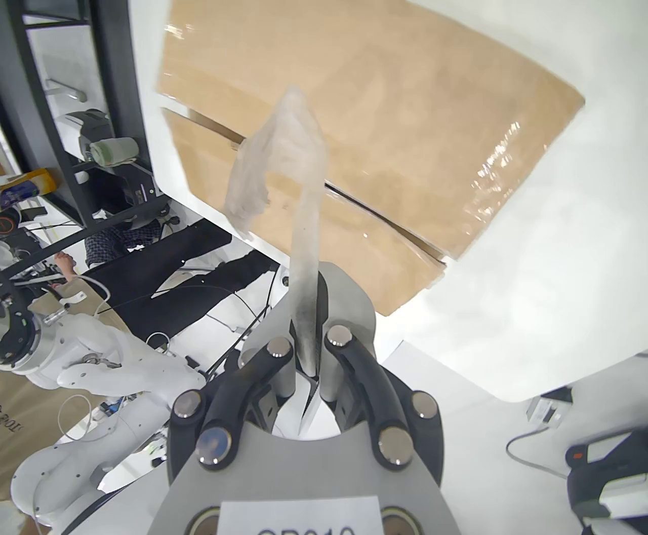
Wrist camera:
What's the camera's distance to the spot at 560,159, in centimetres? No need to be exact. Answer in JSON. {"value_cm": 25}
What depth does the camera see the spot at 80,203 at, in centimetres? No need to be exact. Answer in JSON. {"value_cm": 59}
Compare the spot at 183,426 with the spot at 407,47: which one is closer to the camera? Answer in JSON. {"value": "spot at 183,426"}
Please report the distance between the lens and the spot at 170,236. Use centimetres. No need to be exact. Answer in JSON. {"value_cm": 96}
Let me check the distance from the spot at 560,159 to the spot at 170,236. Use centimetres. No need to be exact. Answer in JSON. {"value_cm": 111}
